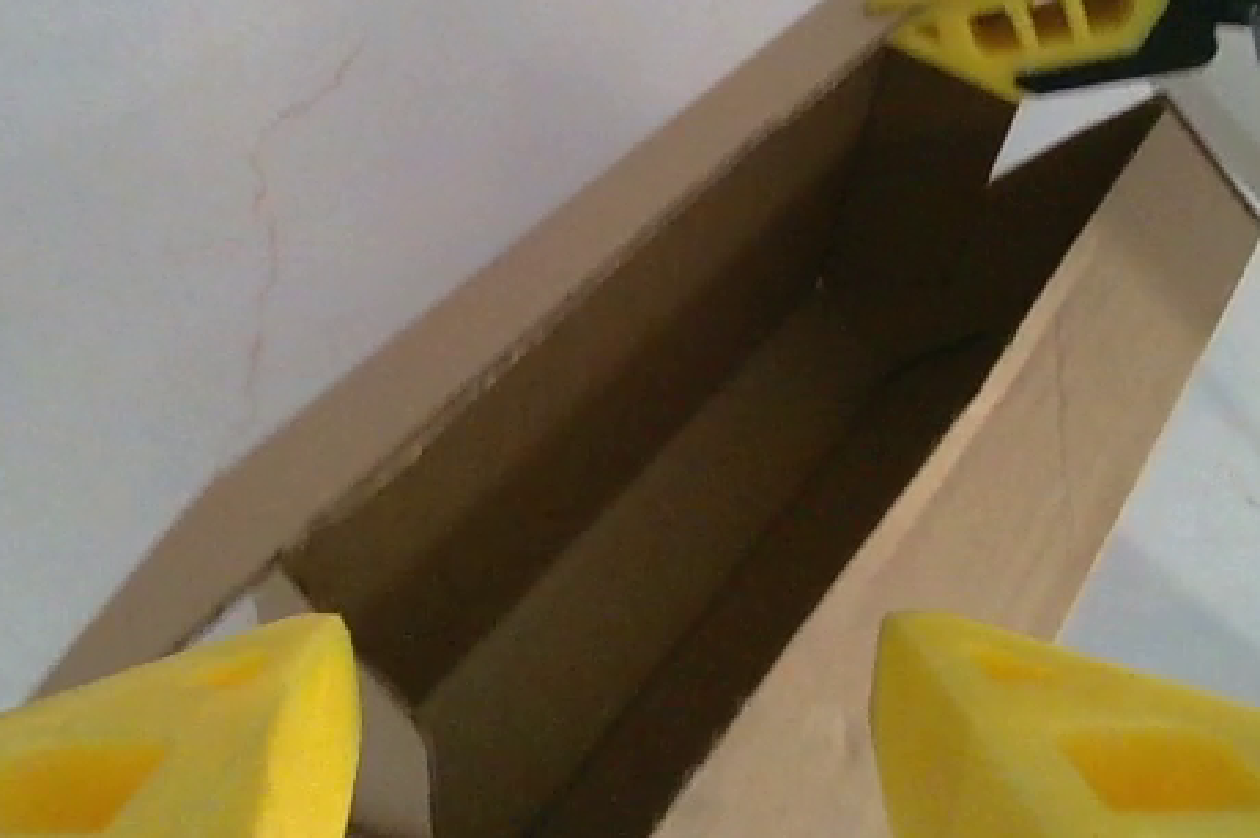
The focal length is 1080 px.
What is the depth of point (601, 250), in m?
0.20
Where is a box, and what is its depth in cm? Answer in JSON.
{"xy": [812, 379], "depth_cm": 41.3}
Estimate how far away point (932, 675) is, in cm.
7.9
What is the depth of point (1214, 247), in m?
0.30
